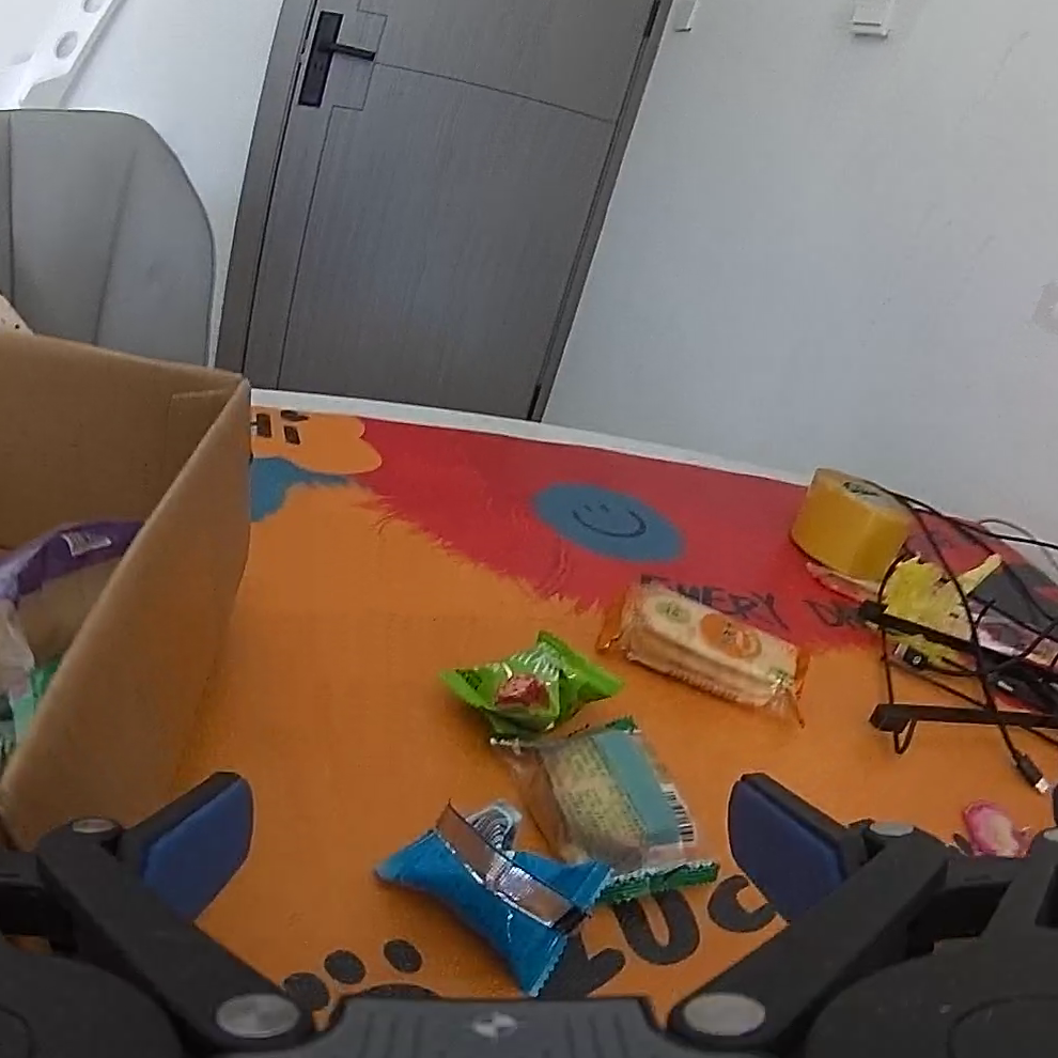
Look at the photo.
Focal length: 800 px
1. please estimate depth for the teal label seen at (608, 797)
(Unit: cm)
25.8
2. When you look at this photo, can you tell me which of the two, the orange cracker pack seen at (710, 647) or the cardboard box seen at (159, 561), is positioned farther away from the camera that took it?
orange cracker pack
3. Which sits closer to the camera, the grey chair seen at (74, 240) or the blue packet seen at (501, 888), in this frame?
blue packet
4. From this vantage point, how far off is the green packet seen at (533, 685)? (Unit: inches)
11.6
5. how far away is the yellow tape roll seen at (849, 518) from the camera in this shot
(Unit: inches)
19.4
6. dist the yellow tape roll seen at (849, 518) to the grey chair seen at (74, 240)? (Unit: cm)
84.4
